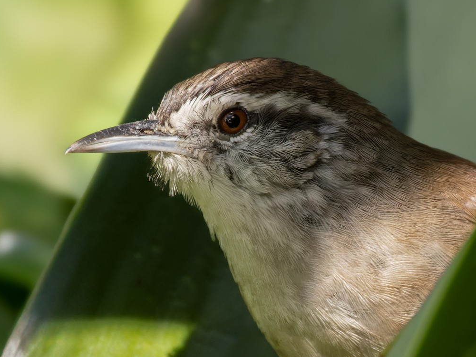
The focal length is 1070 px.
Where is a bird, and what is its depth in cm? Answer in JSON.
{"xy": [309, 205], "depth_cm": 14.3}
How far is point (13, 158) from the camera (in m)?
0.18
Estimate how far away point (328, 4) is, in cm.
14.8
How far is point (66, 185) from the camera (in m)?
0.18
